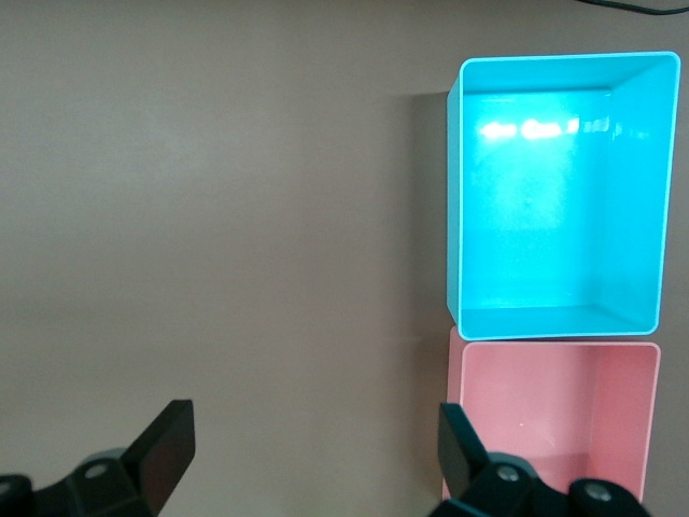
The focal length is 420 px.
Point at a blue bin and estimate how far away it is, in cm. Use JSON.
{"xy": [561, 139], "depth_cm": 55.6}
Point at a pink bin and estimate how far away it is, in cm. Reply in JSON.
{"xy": [565, 406], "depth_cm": 61.0}
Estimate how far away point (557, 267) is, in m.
0.581
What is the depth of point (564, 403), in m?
0.610
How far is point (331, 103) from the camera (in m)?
0.551
